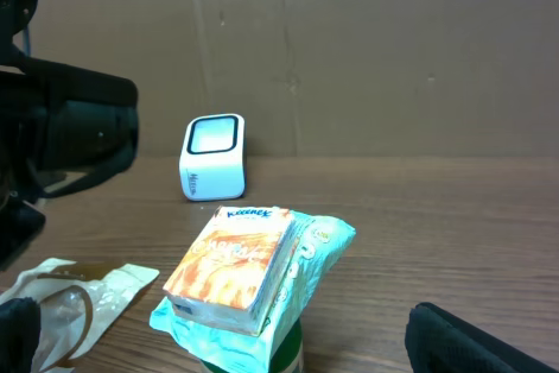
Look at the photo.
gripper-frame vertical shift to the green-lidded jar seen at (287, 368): 11.8cm down
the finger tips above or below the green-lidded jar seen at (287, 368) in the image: above
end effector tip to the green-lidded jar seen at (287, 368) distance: 14.9cm
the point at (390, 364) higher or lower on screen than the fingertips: lower
